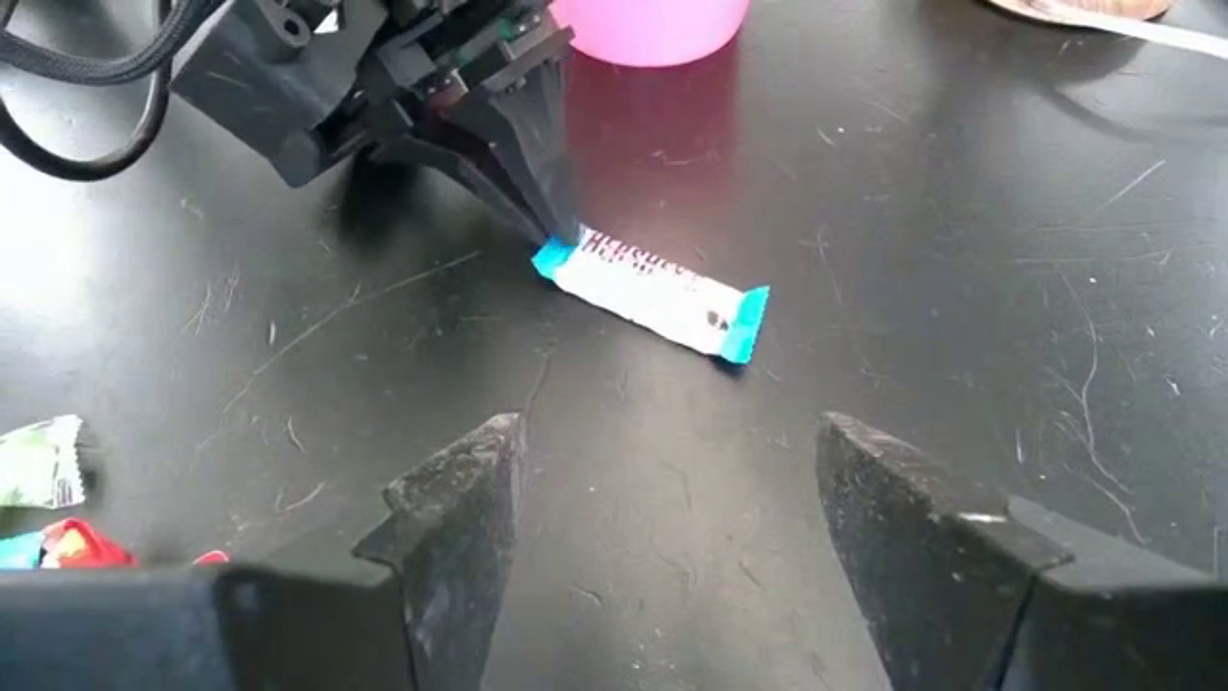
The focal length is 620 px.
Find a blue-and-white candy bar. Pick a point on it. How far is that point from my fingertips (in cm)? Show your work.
Where the fingertips would meet: at (671, 448), depth ≈ 10.9 cm
Blue-and-white candy bar: at (653, 294), depth ≈ 25.4 cm
Ahead = object depth − fingertip depth = 25.4 − 10.9 = 14.5 cm
Right of the fingertips ≈ 0.7 cm
Down from the fingertips ≈ -3.8 cm
Distance = √(ahead² + right² + down²) = √(14.5² + 0.7² + (-3.8)²) = 15.0 cm
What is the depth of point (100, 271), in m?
0.264
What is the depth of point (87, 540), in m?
0.187
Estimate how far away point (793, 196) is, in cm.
28.3
